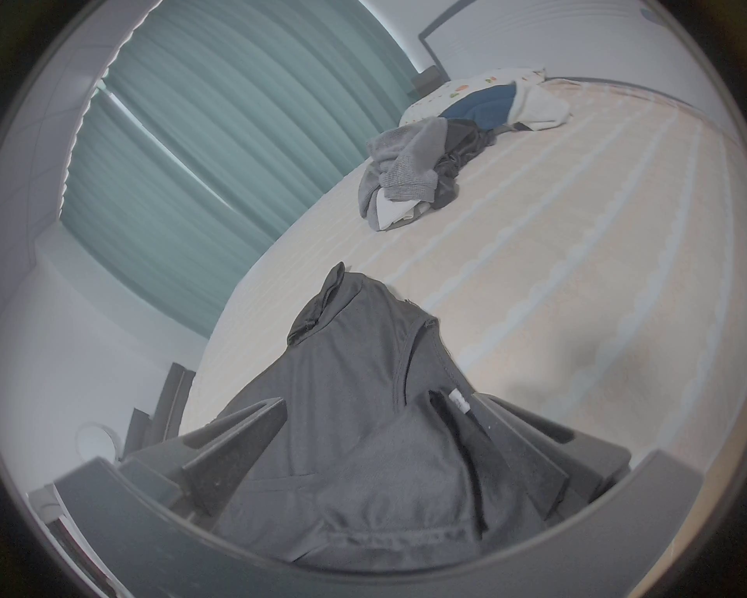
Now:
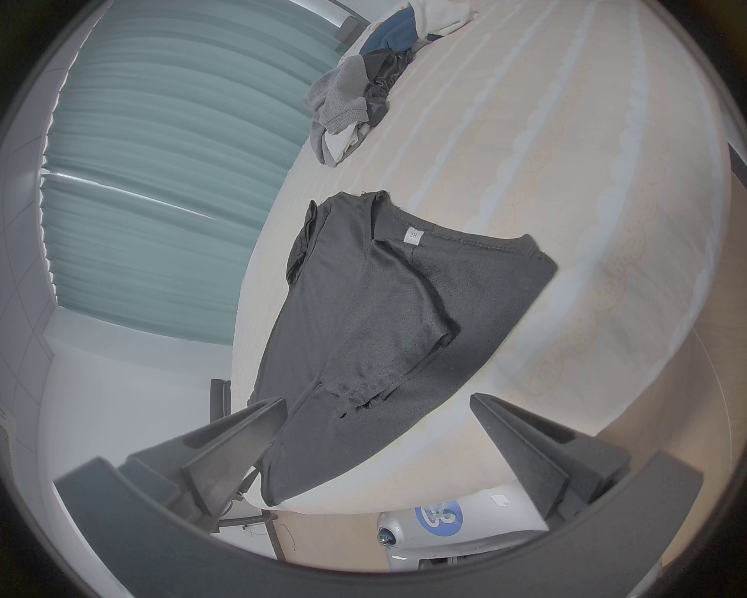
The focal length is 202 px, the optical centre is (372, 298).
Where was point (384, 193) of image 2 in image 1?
[435, 321]
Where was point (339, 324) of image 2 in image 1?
[341, 446]
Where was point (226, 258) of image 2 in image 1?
[231, 253]
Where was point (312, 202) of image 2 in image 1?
[340, 264]
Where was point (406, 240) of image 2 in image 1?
[448, 402]
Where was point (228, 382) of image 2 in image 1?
[189, 374]
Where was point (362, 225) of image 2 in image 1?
[397, 345]
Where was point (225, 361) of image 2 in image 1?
[193, 351]
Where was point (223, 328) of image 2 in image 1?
[204, 318]
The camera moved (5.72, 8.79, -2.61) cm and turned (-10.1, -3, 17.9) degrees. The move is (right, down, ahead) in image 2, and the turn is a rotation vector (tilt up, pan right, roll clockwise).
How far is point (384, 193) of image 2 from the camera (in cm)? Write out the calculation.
Same point in image 1: (435, 321)
Lens distortion: too large to triangulate
Depth by eye ≈ 22.0 cm
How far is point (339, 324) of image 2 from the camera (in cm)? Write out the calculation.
Same point in image 1: (341, 446)
Lens distortion: too large to triangulate
Depth by eye ≈ 22.4 cm
